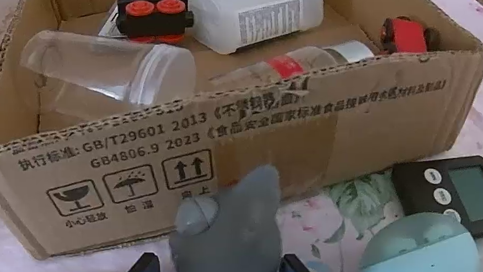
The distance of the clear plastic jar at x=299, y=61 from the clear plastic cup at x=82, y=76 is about 107mm.
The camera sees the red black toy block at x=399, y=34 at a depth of 192mm.
